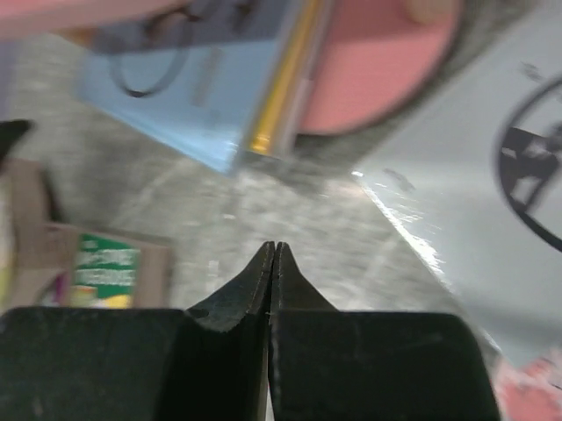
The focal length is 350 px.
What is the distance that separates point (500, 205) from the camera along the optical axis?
195 millimetres

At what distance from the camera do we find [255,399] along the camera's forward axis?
0.239 ft

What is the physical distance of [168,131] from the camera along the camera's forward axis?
263 mm

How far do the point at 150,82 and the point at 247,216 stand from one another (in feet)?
0.45

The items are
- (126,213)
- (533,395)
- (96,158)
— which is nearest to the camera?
(533,395)

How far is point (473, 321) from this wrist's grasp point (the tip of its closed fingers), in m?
0.13

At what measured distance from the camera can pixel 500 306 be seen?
18.7 centimetres

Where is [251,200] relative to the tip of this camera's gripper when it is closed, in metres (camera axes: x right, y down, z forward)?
(-0.028, -0.026, 0.169)

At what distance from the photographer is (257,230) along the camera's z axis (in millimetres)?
313

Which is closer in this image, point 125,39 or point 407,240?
point 407,240

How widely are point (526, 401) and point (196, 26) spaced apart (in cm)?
32.3

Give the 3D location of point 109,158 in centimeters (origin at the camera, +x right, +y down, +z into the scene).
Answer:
(-22.4, -6.3, 42.9)

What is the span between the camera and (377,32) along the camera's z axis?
0.24 meters

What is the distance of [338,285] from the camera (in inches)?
10.69

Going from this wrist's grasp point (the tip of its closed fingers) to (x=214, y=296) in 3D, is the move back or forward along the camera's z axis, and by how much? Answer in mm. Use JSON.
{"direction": "back", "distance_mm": 61}

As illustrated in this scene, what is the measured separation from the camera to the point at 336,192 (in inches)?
10.97

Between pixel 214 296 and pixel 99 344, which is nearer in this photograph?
pixel 99 344

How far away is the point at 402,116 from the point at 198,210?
0.21 metres

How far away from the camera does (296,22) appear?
0.728 ft

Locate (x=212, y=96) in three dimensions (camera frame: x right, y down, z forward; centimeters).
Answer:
(-5.3, -8.0, 24.3)

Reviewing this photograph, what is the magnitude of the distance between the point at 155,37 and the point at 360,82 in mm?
170

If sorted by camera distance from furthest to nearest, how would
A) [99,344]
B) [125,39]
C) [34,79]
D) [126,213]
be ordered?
1. [34,79]
2. [126,213]
3. [125,39]
4. [99,344]

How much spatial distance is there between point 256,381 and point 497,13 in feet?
0.88

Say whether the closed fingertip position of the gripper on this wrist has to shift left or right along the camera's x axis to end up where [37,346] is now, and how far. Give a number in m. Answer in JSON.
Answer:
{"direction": "left", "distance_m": 0.018}

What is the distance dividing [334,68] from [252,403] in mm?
238

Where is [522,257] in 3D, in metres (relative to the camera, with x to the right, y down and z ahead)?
(0.127, 0.026, 0.186)

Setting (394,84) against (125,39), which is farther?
(125,39)
